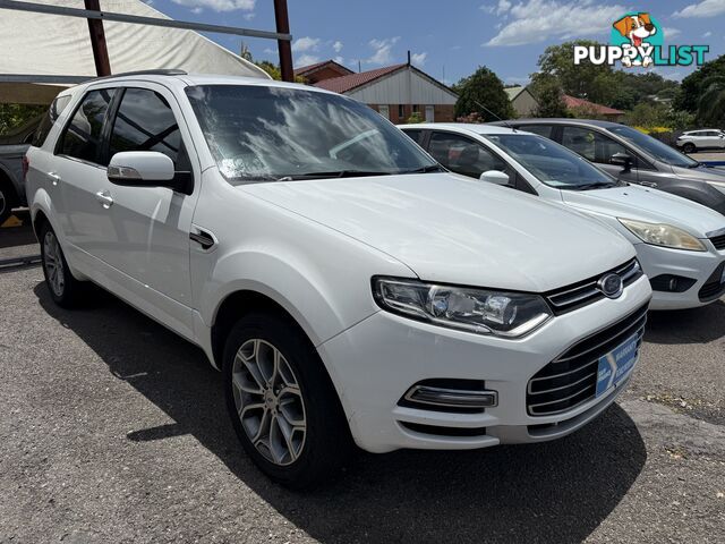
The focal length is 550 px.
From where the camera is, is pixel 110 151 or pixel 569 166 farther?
pixel 569 166

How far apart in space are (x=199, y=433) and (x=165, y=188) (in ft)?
4.18

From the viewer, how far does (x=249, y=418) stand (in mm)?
2514

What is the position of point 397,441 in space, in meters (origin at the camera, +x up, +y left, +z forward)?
(-0.62, -0.13, 1.99)

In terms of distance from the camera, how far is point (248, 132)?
2836 mm

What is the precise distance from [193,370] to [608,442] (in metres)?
2.51

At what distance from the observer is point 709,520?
2.23 metres

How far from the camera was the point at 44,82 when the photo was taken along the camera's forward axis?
21.7ft

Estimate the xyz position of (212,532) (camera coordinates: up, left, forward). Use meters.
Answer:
(-1.02, 0.59, 2.16)

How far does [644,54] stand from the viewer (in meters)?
36.8

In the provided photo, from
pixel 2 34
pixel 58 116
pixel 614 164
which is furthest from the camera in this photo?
pixel 2 34

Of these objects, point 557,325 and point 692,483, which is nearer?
point 557,325

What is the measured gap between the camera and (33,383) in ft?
11.1

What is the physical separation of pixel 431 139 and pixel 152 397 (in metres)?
3.71

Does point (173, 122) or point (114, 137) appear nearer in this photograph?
point (173, 122)

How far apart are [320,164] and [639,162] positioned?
475 cm

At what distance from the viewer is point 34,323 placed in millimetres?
4430

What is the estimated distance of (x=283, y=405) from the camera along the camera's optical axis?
229 cm

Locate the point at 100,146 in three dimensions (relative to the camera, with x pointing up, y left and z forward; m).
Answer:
(0.82, 1.71, 3.58)

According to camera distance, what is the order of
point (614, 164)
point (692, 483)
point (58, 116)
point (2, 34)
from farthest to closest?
point (2, 34), point (614, 164), point (58, 116), point (692, 483)

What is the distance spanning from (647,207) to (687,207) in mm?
505

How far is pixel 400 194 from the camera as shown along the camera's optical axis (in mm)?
2625

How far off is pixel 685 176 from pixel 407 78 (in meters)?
34.7
